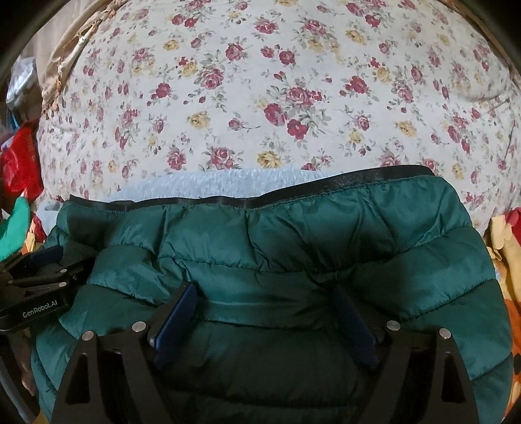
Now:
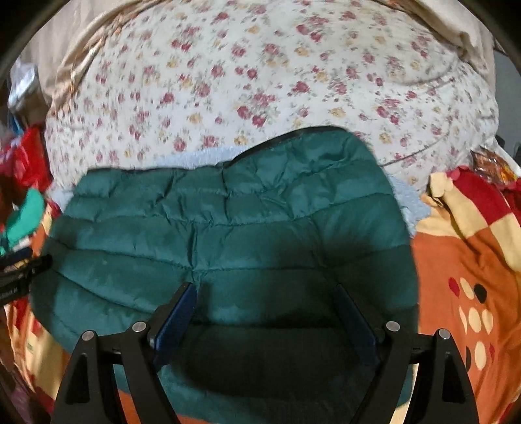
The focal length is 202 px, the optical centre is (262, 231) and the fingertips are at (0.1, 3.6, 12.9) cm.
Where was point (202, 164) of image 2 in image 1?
[206, 197]
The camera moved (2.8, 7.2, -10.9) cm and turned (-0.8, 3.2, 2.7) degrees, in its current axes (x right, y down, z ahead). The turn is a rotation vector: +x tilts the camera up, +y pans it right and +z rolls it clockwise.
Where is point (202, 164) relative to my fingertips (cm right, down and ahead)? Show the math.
Match in image 1: (206, 197)
Lens distortion: too large to triangulate
Depth by eye: about 29.3 cm
Right of the camera: about -9.5 cm
Down from the camera: about -10.5 cm
From the fingertips = (right, down, depth) - fingertips = (-9.5, -10.5, 29.3) - (0.1, 3.6, 12.9) = (-9.6, -14.1, 16.4) cm
Between the fingers? no
